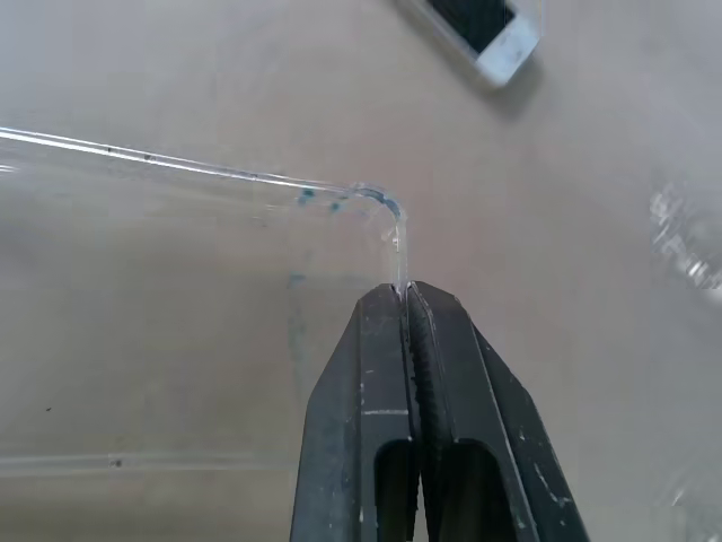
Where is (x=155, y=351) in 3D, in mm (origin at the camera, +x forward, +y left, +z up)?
(95, 44, -17)

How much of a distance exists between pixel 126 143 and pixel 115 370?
2.09 inches

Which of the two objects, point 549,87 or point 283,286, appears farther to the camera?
point 549,87

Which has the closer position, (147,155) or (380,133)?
(147,155)

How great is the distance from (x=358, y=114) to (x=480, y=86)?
6.3 centimetres

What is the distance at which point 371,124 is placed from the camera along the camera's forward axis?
0.144 metres

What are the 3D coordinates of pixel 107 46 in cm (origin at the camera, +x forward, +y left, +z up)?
(11.0, 6.4, 5.7)

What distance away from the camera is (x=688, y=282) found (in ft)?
0.672

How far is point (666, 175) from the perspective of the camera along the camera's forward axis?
223 mm

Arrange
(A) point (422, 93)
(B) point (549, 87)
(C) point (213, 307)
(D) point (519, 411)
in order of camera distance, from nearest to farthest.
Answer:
1. (D) point (519, 411)
2. (C) point (213, 307)
3. (A) point (422, 93)
4. (B) point (549, 87)

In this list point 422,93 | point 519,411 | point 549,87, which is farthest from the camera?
point 549,87

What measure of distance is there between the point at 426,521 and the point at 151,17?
0.446 ft

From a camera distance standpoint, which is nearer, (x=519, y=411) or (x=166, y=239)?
(x=519, y=411)

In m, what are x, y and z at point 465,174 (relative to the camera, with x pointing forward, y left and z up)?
(0.158, -0.037, 0.035)

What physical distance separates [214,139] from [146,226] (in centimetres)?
3.0

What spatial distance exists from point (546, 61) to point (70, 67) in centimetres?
18.9

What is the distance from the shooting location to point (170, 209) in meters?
0.106

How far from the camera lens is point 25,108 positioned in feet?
0.318

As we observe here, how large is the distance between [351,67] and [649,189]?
6.22 inches

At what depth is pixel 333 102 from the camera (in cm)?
14.0

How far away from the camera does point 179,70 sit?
0.386 ft

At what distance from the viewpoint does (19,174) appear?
0.306 ft

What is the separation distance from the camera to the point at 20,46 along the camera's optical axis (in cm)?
10.1
